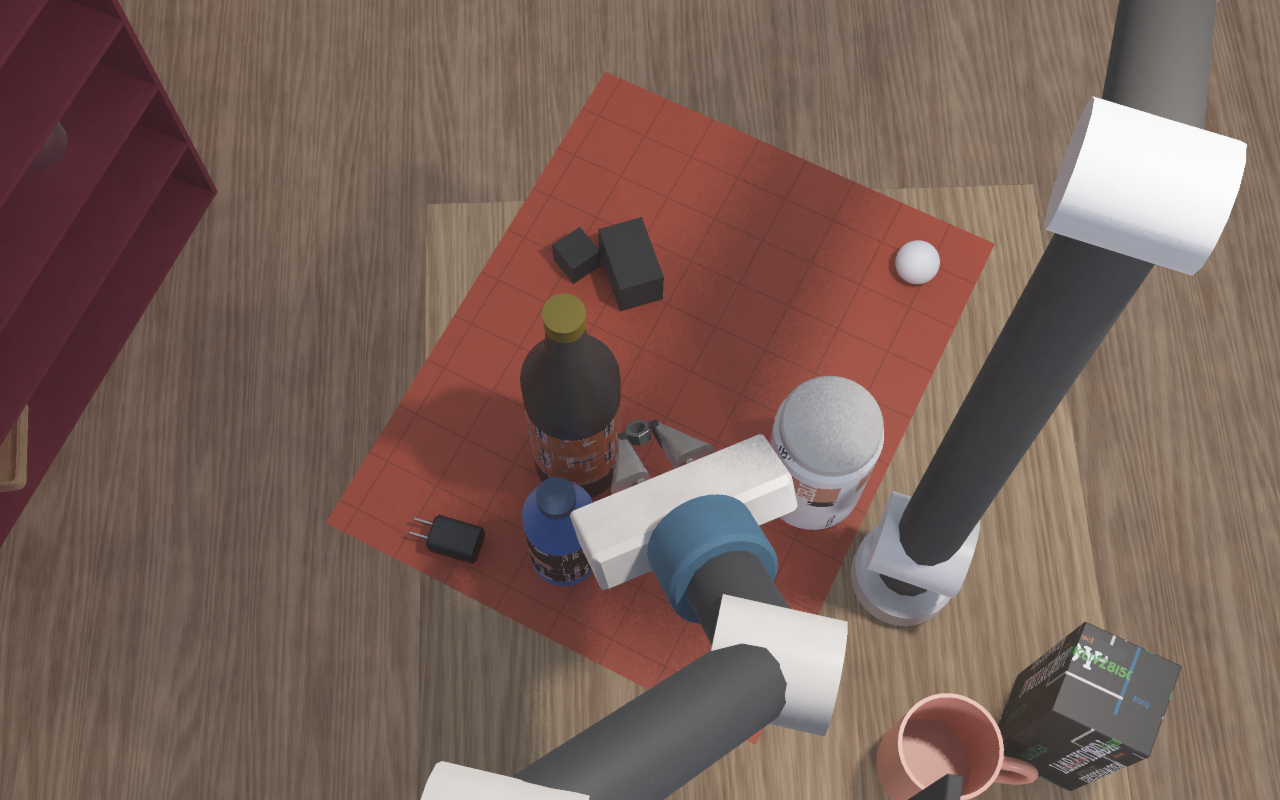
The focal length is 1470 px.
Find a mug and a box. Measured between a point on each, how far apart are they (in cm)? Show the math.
Mug: at (946, 748), depth ≈ 119.2 cm
Box: at (631, 264), depth ≈ 130.4 cm
Difference in the image plane ≈ 47.8 cm
Depth difference = 130.4 - 119.2 = 11.2 cm
Total distance = sqrt(difference in the image plane^2 + depth difference^2) = sqrt(47.8^2 + 11.2^2) = 49.1 cm
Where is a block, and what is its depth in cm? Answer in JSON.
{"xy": [576, 255], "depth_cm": 132.4}
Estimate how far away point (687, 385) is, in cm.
131.2
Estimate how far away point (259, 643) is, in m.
2.092
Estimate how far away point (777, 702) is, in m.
0.789
